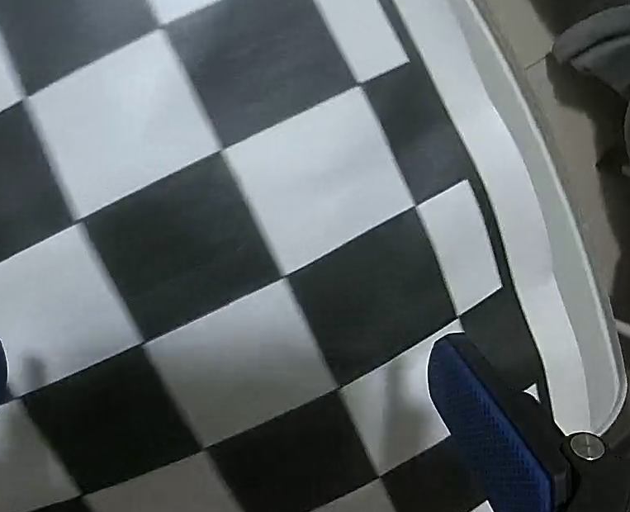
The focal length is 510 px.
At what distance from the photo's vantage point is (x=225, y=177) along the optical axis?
0.137 meters

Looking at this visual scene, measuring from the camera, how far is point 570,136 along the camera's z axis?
3.140 feet

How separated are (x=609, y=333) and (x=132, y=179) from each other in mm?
188

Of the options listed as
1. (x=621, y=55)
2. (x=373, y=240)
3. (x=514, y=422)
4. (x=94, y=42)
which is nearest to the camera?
(x=514, y=422)

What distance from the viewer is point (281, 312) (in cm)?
14.6

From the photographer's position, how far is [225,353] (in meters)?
0.144

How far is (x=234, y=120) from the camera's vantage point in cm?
13.5

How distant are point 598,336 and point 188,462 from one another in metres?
0.158

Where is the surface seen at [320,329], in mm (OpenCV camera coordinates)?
(2, 21, 149)

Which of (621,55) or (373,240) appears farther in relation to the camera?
(621,55)

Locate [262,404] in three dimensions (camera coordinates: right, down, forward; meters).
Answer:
(-0.015, 0.045, 0.149)

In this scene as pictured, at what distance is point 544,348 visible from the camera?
0.171 meters

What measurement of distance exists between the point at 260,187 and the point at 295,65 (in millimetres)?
36

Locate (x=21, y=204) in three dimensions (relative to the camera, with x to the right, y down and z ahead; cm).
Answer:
(-8.1, -1.3, 12.4)

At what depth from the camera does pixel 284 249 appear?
0.143m

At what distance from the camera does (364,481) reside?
0.530ft

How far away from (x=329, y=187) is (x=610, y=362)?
0.475 ft

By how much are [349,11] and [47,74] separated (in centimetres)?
9.0

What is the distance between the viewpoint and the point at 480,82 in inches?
5.97

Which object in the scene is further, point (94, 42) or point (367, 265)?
point (367, 265)

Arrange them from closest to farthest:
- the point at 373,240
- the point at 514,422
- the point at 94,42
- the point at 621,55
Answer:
the point at 514,422
the point at 94,42
the point at 373,240
the point at 621,55

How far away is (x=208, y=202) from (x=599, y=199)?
42.80 inches

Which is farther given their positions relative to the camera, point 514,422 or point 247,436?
point 247,436
